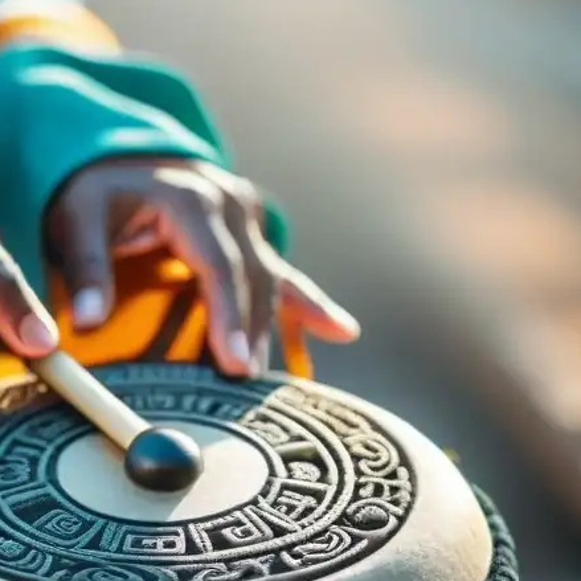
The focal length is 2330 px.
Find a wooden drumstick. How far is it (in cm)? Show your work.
Location: (123, 426)
Edge pixels: (32, 359), (192, 482)
Span in the image = √((192 − 32)² + (482 − 359)²) = 202 px
True span ≈ 8.5 cm
Depth = focal length × true span / span in the image = 2330 × 8.5 / 202 = 98.0 cm
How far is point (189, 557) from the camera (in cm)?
91.4
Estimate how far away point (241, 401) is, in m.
1.043
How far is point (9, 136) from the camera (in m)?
1.194
